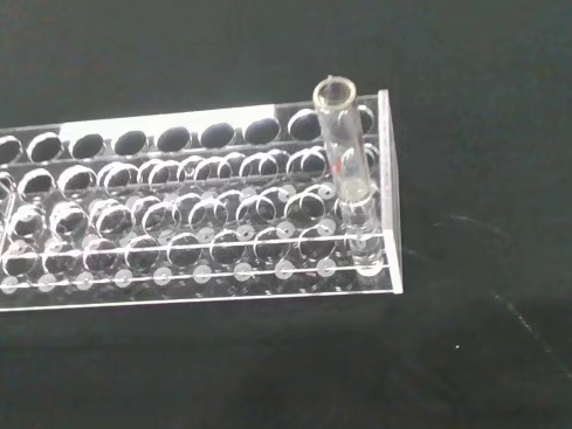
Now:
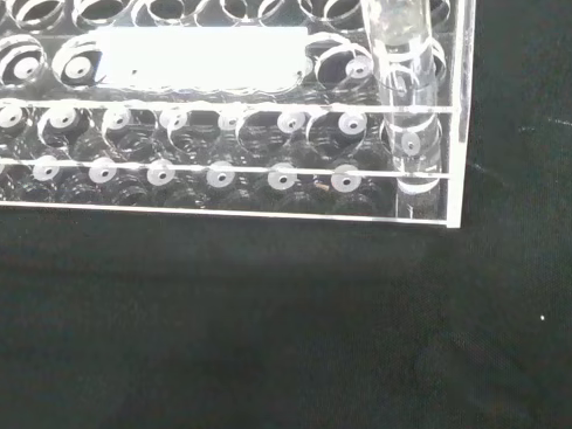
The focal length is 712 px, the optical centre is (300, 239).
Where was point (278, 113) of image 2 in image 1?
[279, 234]
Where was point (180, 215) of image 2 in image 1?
[218, 302]
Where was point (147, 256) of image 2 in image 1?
[200, 331]
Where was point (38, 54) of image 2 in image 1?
[120, 208]
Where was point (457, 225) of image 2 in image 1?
[401, 291]
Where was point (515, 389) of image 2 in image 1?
[444, 393]
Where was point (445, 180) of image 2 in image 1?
[387, 268]
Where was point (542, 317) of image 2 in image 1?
[457, 346]
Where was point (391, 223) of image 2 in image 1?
[357, 294]
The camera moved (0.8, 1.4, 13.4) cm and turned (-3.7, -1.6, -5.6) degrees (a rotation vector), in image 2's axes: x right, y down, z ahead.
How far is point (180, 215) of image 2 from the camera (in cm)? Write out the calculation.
In image 1: (218, 302)
Lens distortion: small
With the camera's turn undone = (218, 302) rotated by (3.7, 1.6, 5.6) degrees = (235, 249)
Disparity in x = 235 - 180 = 55 px
Pixels from centre = 235 - 300 = -65 px
Depth = (focal length · move right - pixels from centre · move ahead) / disparity = (712 · 0.8 - (-65) · 13.4) / 55 = (569.6 - (-871)) / 55 = 1440.6 / 55 = 26.2 cm
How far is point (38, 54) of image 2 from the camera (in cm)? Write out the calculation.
In image 1: (120, 208)
Lens distortion: small
With the camera's turn undone = (120, 208) rotated by (3.7, 1.6, 5.6) degrees = (146, 146)
Disparity in x = 146 - 38 = 108 px
Pixels from centre = 146 - 300 = -154 px
Depth = (focal length · move right - pixels from centre · move ahead) / disparity = (712 · 0.8 - (-154) · 13.4) / 108 = (569.6 - (-2063.6)) / 108 = 2633.2 / 108 = 24.4 cm
